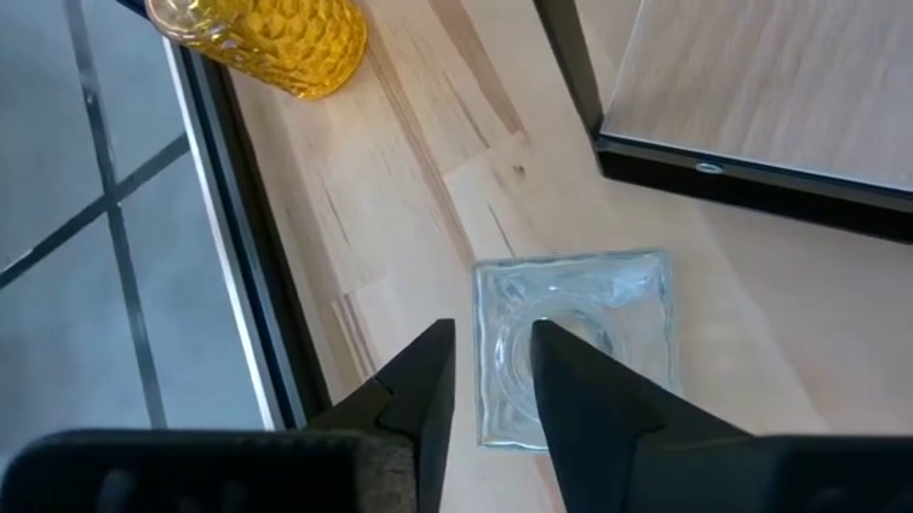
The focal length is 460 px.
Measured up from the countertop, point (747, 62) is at 4 centimetres.
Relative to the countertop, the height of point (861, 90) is 4 centimetres.
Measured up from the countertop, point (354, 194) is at 0 centimetres.
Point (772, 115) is 4 centimetres above the countertop.
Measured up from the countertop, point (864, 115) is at 4 centimetres.
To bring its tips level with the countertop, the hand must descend 6 centimetres.
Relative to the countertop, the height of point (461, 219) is 0 centimetres.
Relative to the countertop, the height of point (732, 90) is 4 centimetres.
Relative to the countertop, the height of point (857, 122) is 4 centimetres.
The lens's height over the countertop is 17 centimetres.
